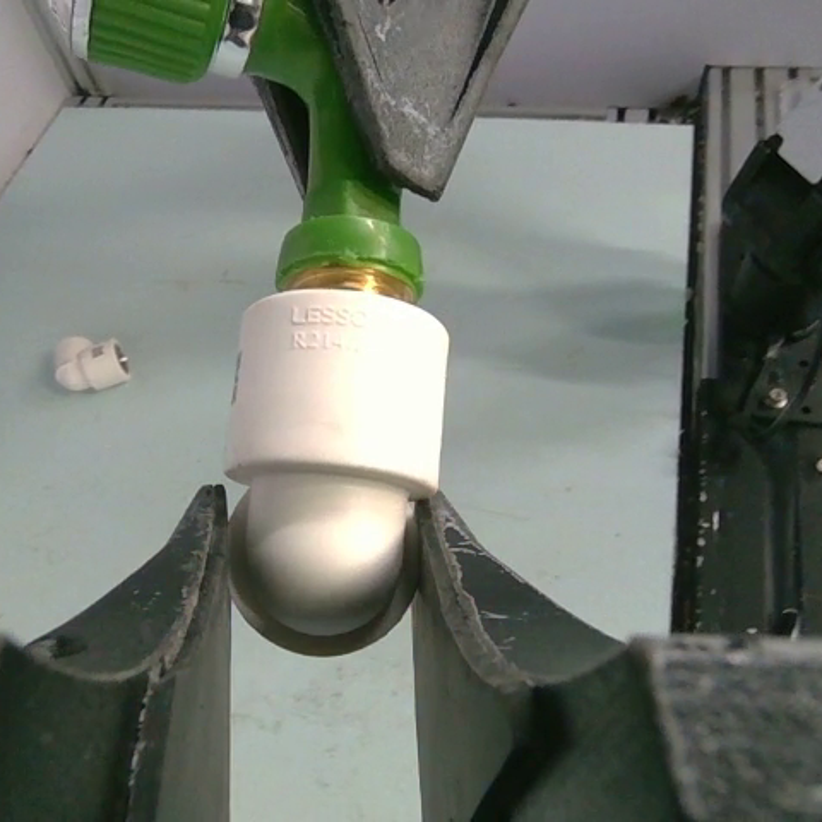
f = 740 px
true length of the white elbow fitting @ [336, 420] ... 0.060 meters
the white elbow fitting @ [336, 420] physical width ... 0.035 meters
the white elbow fitting @ [336, 420] z-depth ... 0.116 meters
